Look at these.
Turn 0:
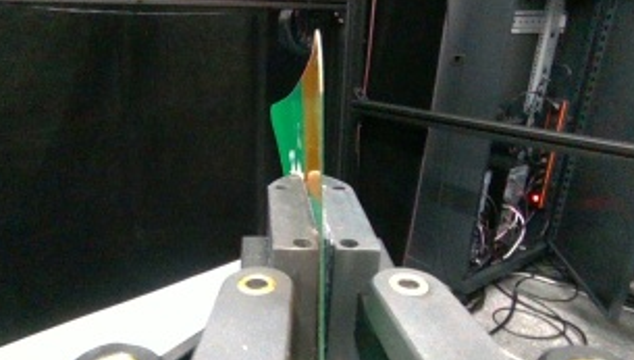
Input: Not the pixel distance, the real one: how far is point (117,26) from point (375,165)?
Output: Somewhere around 0.86 meters.
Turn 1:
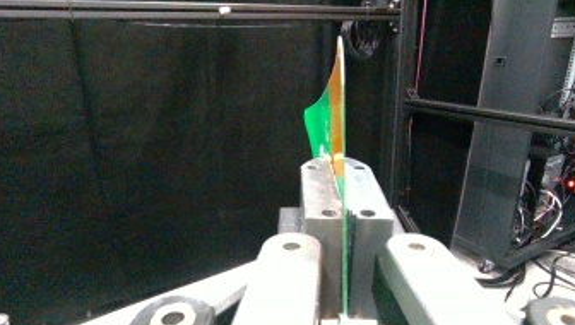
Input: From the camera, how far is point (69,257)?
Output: 1.06 meters from the camera.
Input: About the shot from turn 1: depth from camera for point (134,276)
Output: Close to 1.17 meters.
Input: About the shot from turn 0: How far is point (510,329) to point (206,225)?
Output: Just about 1.09 meters.
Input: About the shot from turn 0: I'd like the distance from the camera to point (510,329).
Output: The camera is 1.59 meters from point (510,329).
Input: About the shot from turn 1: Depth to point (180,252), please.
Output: Point (180,252) sits about 1.23 meters away.
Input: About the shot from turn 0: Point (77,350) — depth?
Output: Roughly 0.45 meters.
